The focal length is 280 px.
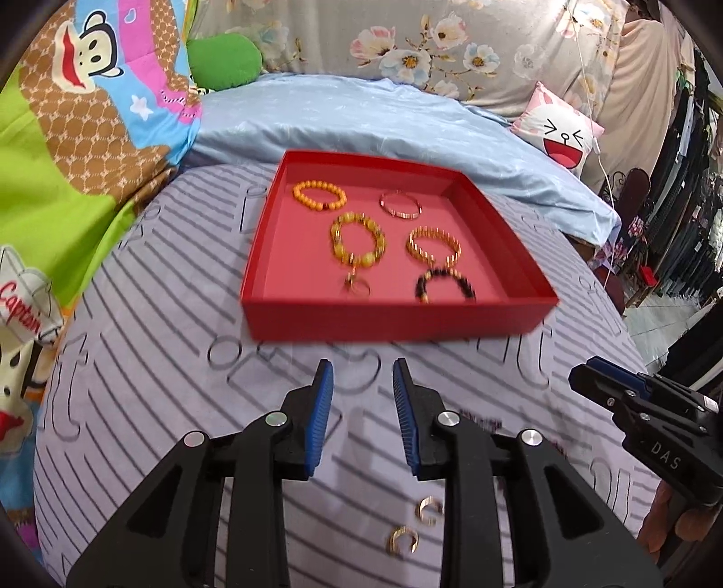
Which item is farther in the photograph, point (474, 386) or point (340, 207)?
point (340, 207)

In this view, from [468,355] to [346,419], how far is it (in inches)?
4.22

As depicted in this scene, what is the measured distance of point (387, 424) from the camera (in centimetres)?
16.2

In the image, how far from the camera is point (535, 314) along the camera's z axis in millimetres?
195

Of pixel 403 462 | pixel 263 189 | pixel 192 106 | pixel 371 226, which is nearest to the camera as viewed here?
pixel 403 462

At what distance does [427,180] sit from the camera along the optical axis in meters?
0.349

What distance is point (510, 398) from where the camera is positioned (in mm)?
184

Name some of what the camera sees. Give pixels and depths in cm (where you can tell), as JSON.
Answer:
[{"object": "bright cartoon-monkey blanket", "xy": [67, 135]}, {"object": "red tray", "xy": [392, 317], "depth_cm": 17.2}, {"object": "grey floral cloth", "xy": [451, 46]}, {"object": "green cushion", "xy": [223, 60]}, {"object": "lilac bedsheet", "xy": [148, 325], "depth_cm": 17.2}, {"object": "thin white cable", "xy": [597, 149]}]

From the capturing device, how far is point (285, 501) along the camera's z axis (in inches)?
4.73

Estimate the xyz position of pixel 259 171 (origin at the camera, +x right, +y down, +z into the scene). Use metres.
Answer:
(-0.148, -0.177, 0.356)

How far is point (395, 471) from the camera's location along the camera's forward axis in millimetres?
143

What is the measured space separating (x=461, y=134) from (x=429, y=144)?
230 millimetres

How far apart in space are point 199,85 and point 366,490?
110.0 centimetres

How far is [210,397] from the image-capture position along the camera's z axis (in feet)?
0.496

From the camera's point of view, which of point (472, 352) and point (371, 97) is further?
point (371, 97)

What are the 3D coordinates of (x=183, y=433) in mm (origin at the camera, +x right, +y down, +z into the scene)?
(-111, 87, 131)

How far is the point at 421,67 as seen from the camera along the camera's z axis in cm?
88.9

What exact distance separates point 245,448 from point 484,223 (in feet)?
1.051
